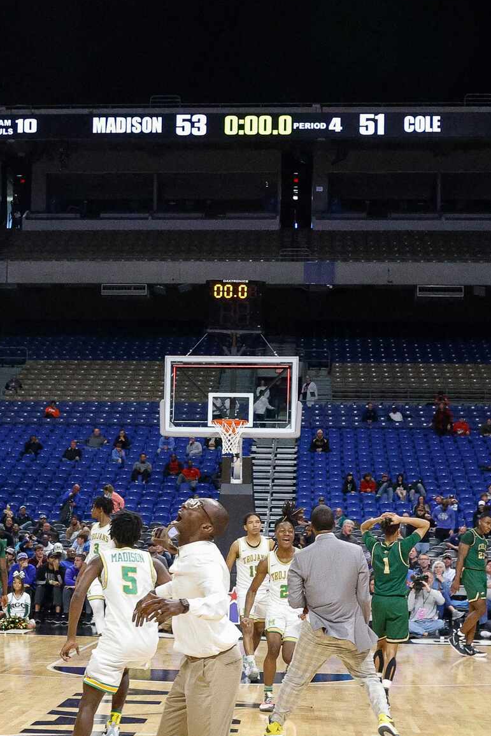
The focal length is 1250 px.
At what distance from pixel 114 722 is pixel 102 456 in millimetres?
20147

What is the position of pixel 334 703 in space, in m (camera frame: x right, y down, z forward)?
(1.00, 3.81, 14.46)

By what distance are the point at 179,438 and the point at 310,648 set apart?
2088cm

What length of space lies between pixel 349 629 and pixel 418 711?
3.58 meters

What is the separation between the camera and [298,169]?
3957 centimetres

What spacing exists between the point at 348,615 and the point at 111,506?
2745 mm

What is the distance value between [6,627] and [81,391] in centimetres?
1521

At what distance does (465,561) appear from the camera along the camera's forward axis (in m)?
18.1

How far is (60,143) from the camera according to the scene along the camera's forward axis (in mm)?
38049

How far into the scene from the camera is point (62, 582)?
22348mm

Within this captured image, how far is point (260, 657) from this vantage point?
18.6 m

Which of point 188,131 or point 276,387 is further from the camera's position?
point 188,131

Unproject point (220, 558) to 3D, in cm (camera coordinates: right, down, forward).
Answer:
(-14, 110, 729)

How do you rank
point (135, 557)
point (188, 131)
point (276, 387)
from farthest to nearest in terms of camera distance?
point (188, 131)
point (276, 387)
point (135, 557)

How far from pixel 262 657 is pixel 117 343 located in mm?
21601

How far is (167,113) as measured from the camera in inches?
1354

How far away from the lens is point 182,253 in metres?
37.7

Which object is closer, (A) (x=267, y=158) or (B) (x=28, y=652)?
(B) (x=28, y=652)

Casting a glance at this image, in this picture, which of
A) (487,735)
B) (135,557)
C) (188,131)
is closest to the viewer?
(135,557)

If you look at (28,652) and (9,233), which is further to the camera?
(9,233)

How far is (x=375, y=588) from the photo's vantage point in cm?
1304

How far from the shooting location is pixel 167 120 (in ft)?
113

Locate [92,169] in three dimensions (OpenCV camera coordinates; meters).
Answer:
(-4.95, -6.41, 39.94)
